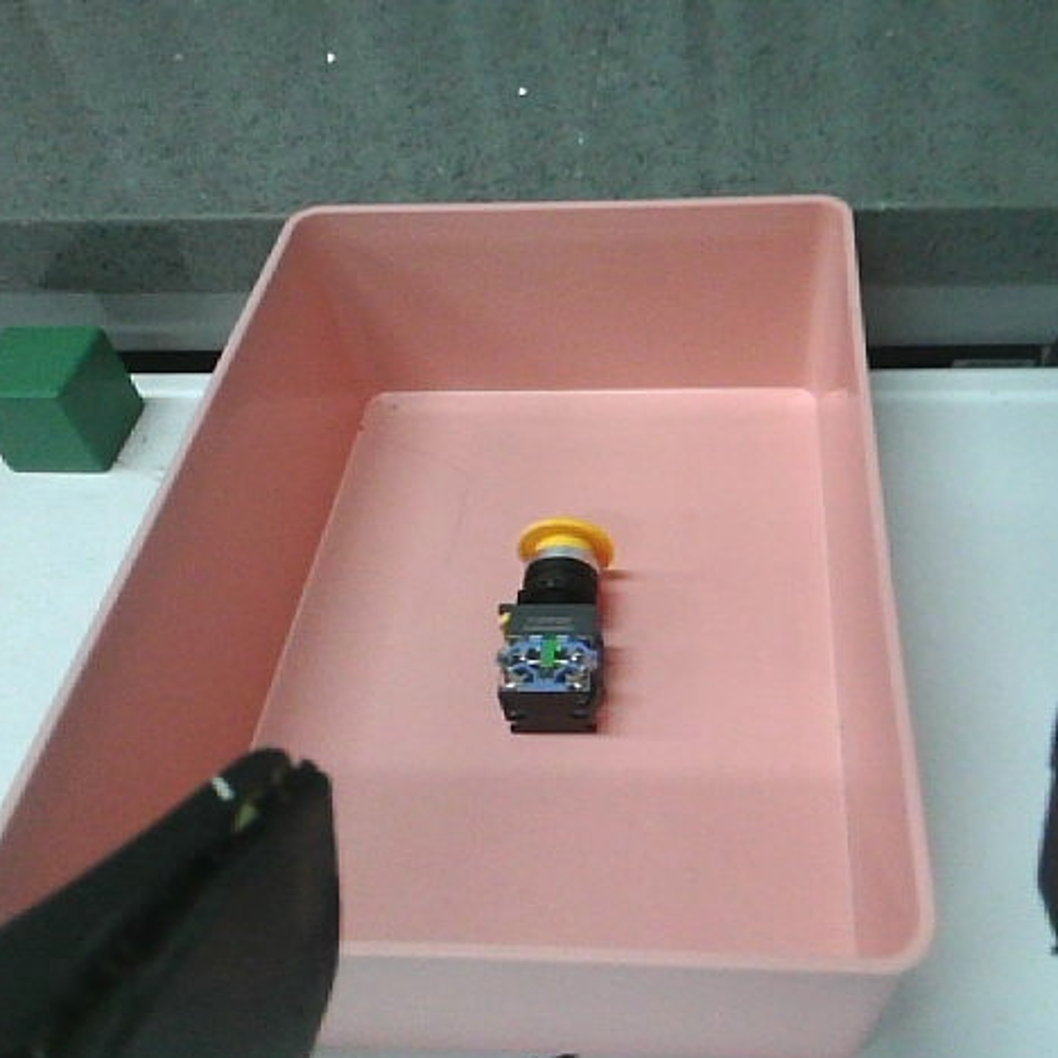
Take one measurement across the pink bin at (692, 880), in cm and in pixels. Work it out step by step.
Real size ≈ 23.5 cm
Edge pixels: (93, 628), (896, 628)
Size in the image = 896 - 93 = 803 px
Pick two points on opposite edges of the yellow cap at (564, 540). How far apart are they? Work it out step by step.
Real size ≈ 3.7 cm
Edge pixels: (522, 535), (614, 546)
Size in the image = sqrt((614 - 522)^2 + (546 - 535)^2) = 93 px
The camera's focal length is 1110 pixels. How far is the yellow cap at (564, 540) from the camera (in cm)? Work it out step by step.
Distance = focal length * real size / size in the image = 1110 * 3.7 / 93 = 44.2 cm
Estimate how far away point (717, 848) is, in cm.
38.0
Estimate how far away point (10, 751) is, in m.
0.427
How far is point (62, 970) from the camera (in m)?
0.075
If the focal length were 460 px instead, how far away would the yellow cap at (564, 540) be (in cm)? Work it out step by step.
Distance = focal length * real size / size in the image = 460 * 3.7 / 93 = 18.3 cm
